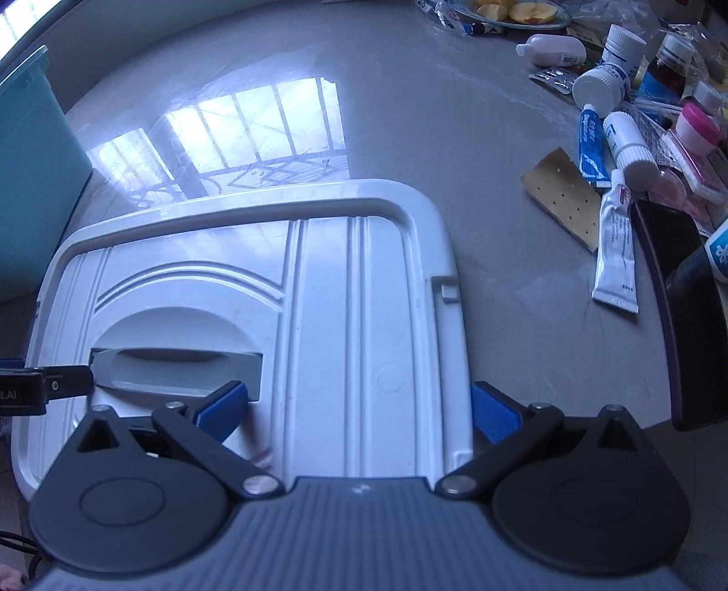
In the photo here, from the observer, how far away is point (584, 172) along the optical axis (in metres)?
0.205

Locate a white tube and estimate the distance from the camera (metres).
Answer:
(616, 240), 0.178 metres

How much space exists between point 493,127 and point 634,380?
0.722 feet

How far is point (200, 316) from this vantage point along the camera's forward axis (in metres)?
0.161

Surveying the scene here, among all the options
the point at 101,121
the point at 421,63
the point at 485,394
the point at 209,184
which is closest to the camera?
the point at 485,394

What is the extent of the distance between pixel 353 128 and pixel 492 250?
0.494ft

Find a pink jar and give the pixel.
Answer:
[696,122]

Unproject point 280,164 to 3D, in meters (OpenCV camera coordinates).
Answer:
(-0.062, -0.109, 0.237)

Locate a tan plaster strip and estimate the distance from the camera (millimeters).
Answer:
[564,195], 203 millimeters

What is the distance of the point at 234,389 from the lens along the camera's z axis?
120mm

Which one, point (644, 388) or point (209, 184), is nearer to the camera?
point (644, 388)

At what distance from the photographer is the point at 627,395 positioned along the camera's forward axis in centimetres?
14.7

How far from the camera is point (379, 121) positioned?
0.250 m

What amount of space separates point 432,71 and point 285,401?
33.9 centimetres

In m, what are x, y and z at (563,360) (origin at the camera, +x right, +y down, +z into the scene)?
(0.111, 0.029, 0.160)

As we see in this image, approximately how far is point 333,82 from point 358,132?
102 millimetres

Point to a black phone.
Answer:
(683, 296)

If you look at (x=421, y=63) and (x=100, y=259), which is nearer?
(x=100, y=259)

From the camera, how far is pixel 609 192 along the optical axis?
19.0cm

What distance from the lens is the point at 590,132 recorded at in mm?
217

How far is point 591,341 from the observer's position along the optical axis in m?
0.162

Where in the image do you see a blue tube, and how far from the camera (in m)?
(591, 145), 0.209 m
